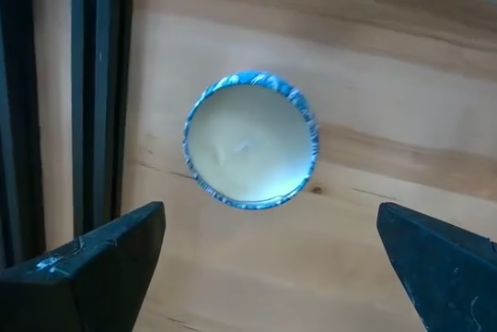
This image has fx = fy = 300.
Q1. Say the move that gets the fingers lined up with the candle. In inches, please.
A1. 0.3 inches to the left and 0.9 inches up

Q2. how far do the fingers have to go forward to get to the candle
In inches, please.
A2. around 1.2 inches

